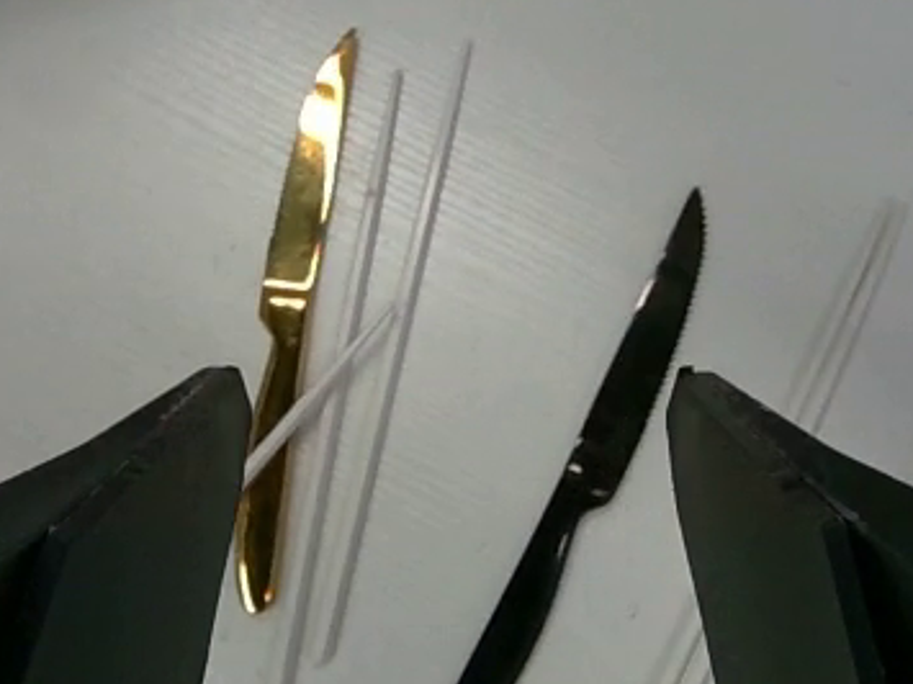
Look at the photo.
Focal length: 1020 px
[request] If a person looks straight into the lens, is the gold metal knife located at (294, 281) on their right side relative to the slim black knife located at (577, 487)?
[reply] yes
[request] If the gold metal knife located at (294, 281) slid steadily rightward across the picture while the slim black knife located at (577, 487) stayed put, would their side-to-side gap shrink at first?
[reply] yes
